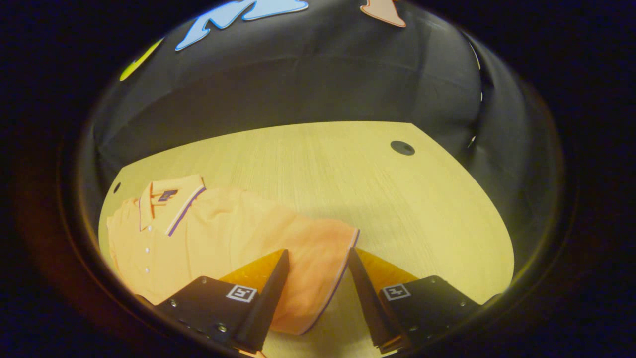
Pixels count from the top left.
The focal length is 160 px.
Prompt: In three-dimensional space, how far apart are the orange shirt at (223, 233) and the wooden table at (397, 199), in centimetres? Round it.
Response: Approx. 22 cm.

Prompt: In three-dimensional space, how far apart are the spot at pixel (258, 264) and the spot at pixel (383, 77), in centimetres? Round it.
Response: Approx. 46 cm.

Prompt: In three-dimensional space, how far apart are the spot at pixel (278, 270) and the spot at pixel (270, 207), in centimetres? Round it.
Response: Approx. 10 cm.

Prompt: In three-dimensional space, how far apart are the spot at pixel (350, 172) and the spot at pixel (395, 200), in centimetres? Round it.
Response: Approx. 8 cm.

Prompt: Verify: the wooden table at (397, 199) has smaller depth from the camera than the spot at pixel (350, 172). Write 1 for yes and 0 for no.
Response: 1

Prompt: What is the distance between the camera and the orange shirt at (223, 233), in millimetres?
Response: Approx. 146 mm.

